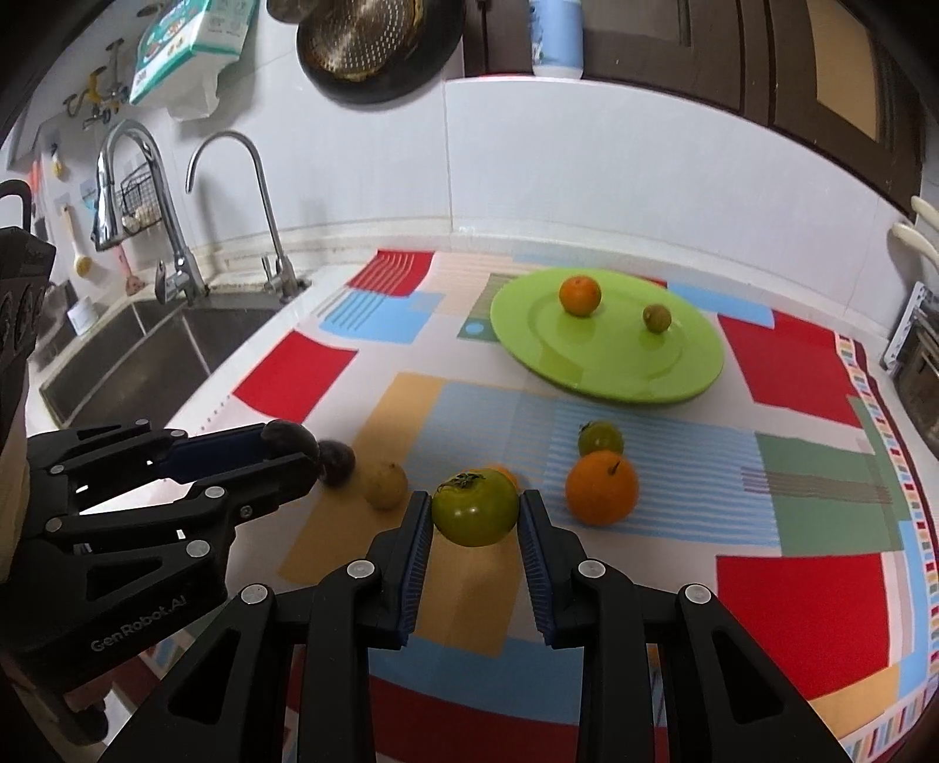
Check whether the width of the tangerine is under 2 cm.
No
distance camera the green persimmon
Use centimeters. Just the number.
10.7
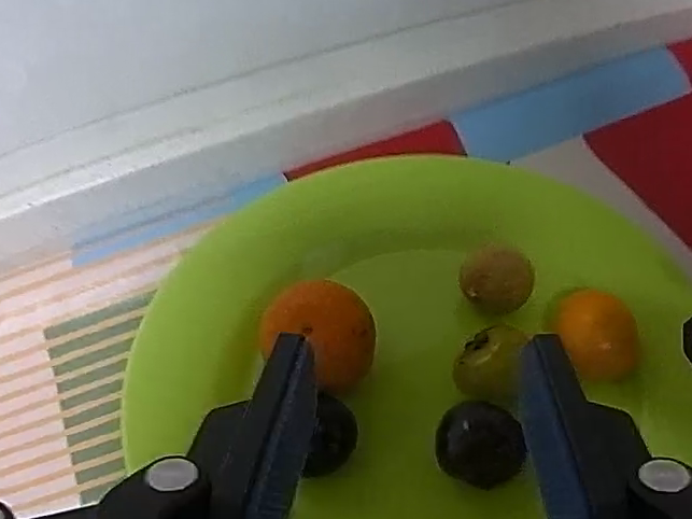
distance camera the tan round fruit at (497, 277)
Use centimeters. Just the number.
24.7
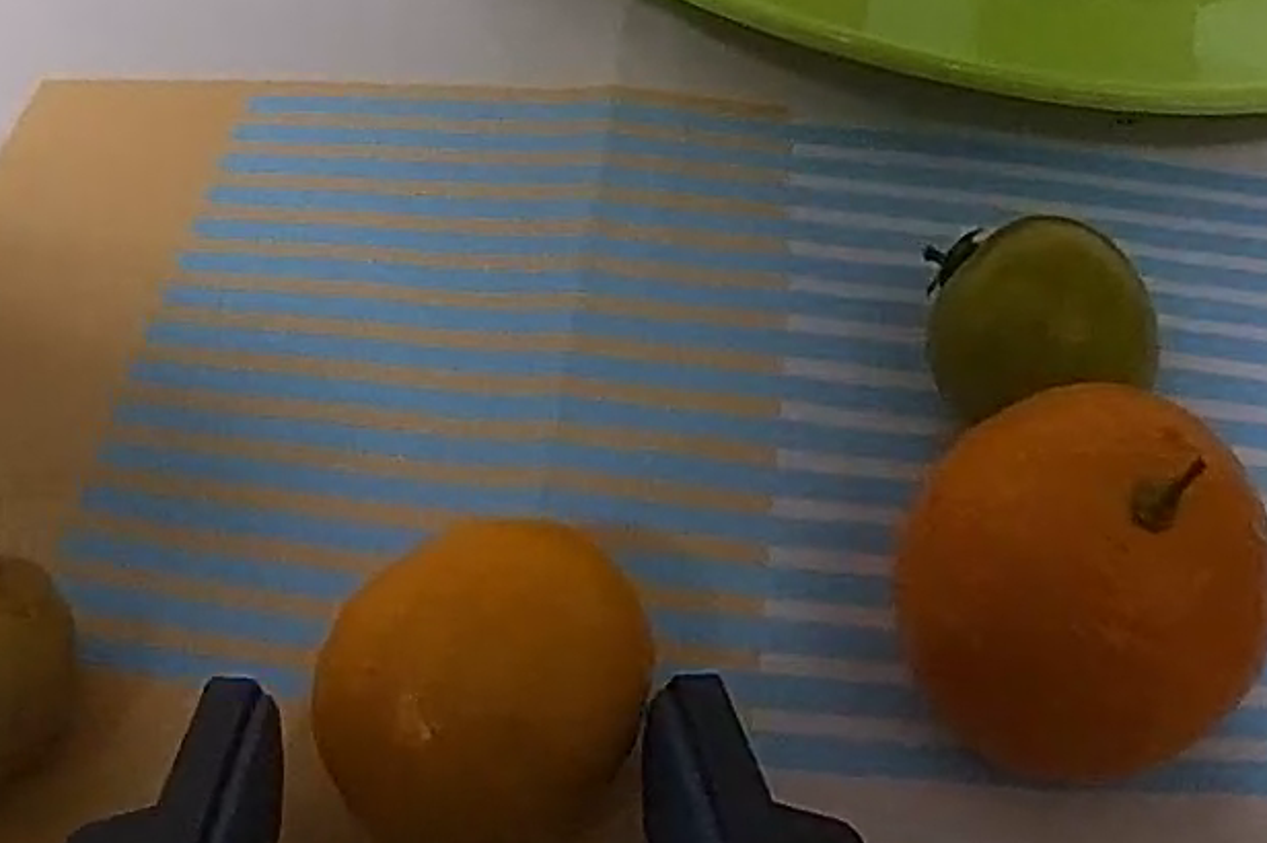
distance camera the orange
Use centimeters. Just the number.
11.1
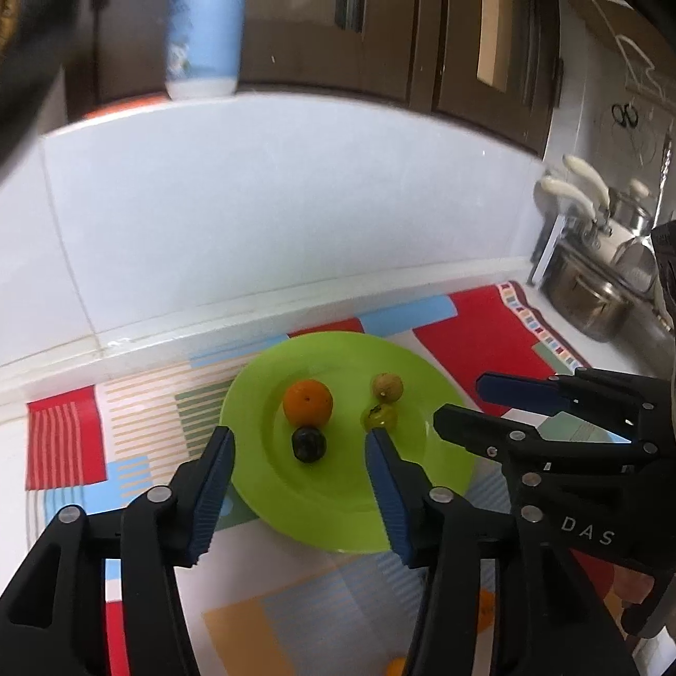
distance camera the green plate
Use centimeters. Just the number.
20.7
